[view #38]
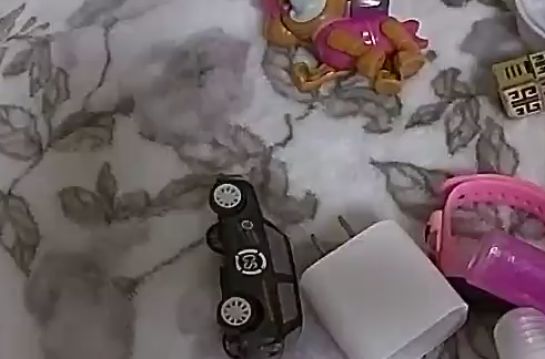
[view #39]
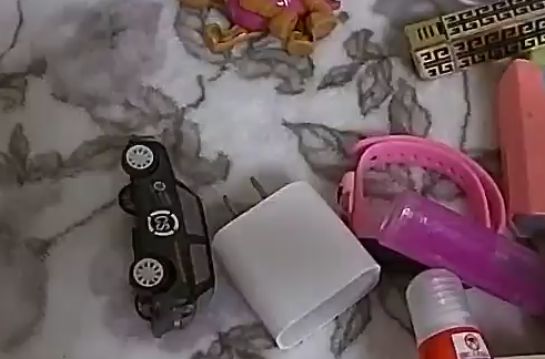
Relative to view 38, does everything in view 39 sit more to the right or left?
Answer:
left
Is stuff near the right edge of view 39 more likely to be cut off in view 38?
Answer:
yes
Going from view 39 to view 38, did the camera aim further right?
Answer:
no
